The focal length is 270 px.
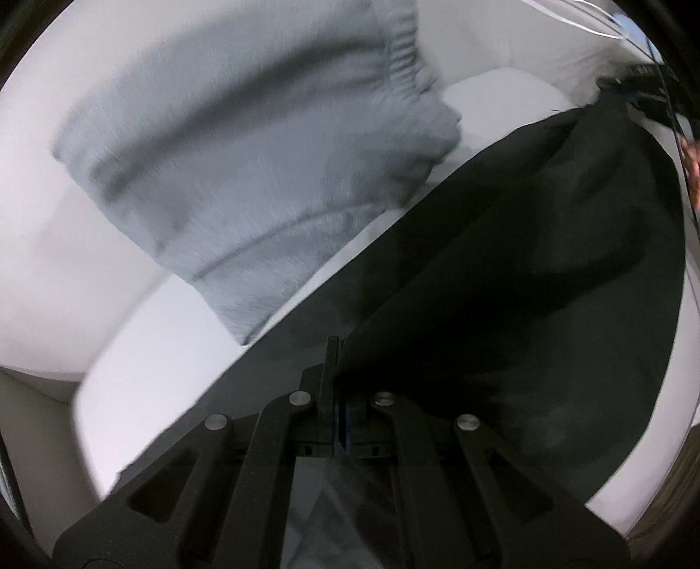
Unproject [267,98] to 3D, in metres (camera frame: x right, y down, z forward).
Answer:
(-0.055, -0.133, 0.155)

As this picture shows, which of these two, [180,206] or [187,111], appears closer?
[187,111]

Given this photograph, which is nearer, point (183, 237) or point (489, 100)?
point (183, 237)

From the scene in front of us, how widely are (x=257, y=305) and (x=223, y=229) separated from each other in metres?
0.068

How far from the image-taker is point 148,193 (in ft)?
0.530

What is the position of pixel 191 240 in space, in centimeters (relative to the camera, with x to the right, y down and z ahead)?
(-12.6, -3.6, 19.7)

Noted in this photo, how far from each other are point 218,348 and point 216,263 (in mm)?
78

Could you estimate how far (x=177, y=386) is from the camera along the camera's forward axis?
21.9 centimetres

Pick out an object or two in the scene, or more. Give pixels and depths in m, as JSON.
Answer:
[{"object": "pale grey sofa seat cushion", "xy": [145, 363], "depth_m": 0.244}, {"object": "folded light-grey sweat garment", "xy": [263, 175], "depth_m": 0.193}]

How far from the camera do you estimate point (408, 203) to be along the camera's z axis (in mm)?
210

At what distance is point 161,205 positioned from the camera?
0.174 metres

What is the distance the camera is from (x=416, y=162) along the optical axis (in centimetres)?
20.4

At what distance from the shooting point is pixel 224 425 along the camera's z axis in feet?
0.215

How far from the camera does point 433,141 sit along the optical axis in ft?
0.658

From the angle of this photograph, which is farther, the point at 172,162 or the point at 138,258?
the point at 138,258

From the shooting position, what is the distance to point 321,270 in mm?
208

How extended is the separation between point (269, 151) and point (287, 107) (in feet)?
0.125

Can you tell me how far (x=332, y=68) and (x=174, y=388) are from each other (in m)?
0.318
